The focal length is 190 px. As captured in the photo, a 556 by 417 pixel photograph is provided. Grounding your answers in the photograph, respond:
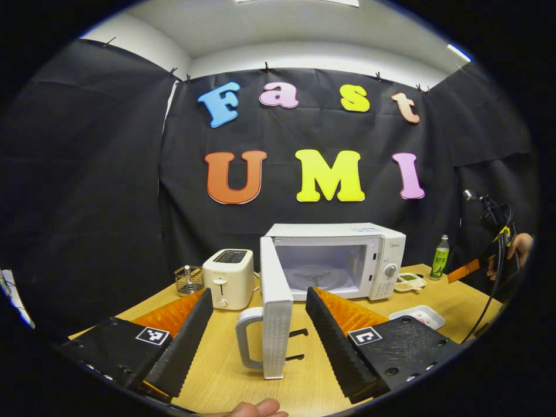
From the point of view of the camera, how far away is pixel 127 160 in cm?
63.6

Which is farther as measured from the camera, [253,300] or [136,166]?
[136,166]

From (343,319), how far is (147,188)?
0.98m

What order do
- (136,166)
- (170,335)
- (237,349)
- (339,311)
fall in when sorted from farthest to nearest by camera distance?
(136,166) > (237,349) > (339,311) > (170,335)

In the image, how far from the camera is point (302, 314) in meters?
0.42

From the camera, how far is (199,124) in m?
0.88

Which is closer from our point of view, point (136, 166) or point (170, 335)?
point (170, 335)

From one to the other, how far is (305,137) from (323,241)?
2.189 feet

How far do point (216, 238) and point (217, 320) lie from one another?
1.716 feet

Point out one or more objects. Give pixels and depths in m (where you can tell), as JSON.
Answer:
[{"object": "microwave", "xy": [338, 260]}, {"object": "swung-open door", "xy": [275, 313], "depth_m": 0.148}, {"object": "wooden table", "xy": [220, 372]}]

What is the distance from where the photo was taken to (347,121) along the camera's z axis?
2.914 feet

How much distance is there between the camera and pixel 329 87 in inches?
35.13

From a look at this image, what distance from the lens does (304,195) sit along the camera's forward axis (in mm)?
880

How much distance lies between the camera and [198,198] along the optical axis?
0.86m

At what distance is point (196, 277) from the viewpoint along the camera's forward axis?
0.50 meters

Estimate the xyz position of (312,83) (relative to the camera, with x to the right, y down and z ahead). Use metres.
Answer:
(0.230, -0.867, 0.895)

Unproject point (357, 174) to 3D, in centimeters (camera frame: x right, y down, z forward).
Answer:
(40.4, -19.5, 87.7)

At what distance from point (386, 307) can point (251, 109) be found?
3.812 ft
